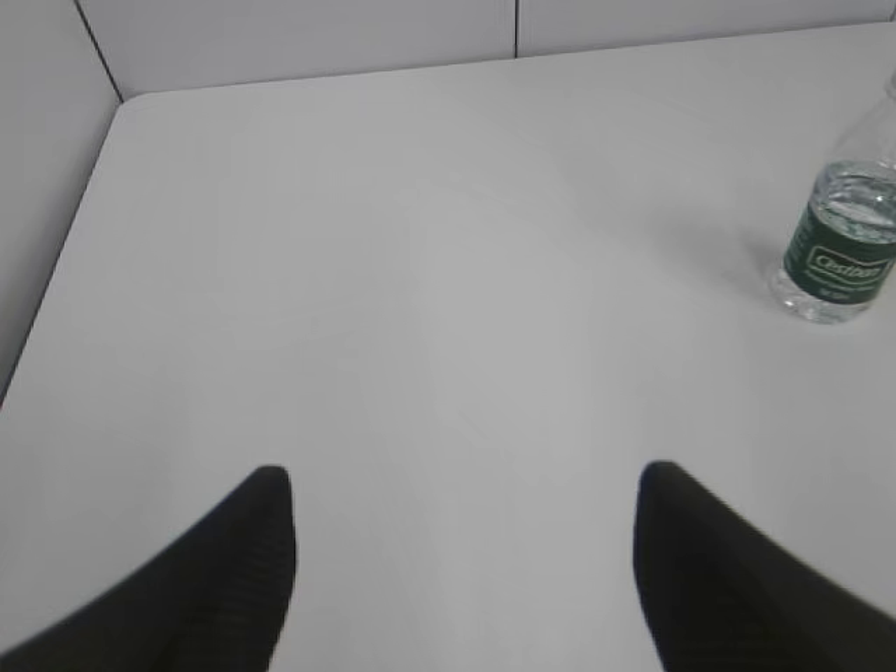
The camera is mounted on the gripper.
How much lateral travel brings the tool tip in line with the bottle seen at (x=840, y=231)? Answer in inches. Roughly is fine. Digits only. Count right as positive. 9
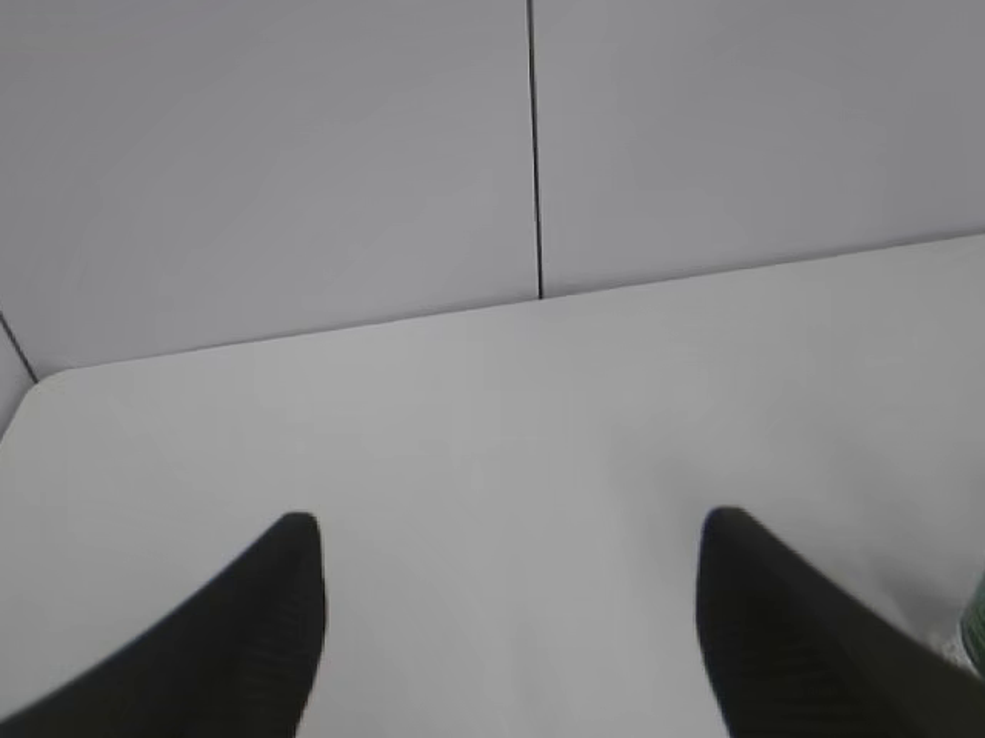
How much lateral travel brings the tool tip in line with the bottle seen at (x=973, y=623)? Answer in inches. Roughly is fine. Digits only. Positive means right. 8
